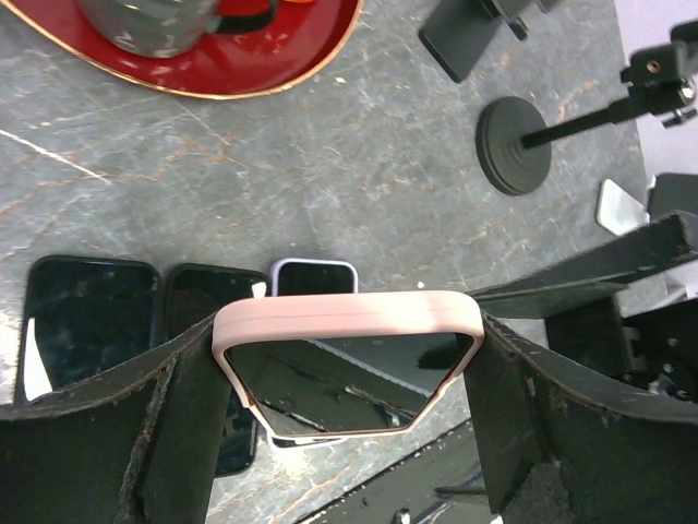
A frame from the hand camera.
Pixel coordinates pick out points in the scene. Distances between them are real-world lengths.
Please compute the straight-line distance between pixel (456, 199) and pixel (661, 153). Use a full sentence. Pixel (456, 199) and pixel (661, 153) sit about 44.4 centimeters from each other.
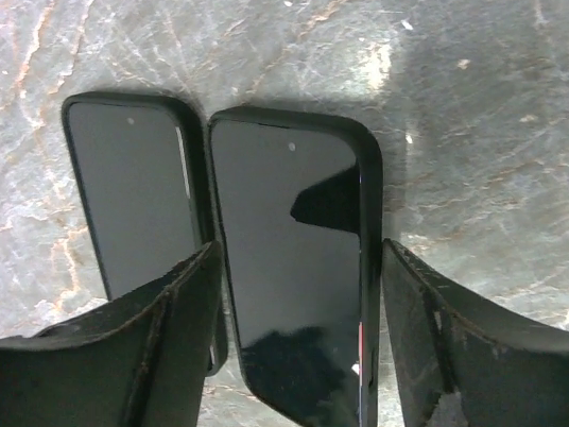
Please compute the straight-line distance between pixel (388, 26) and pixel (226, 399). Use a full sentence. Pixel (388, 26) and pixel (226, 399) sit about 22.5 centimeters from each other.
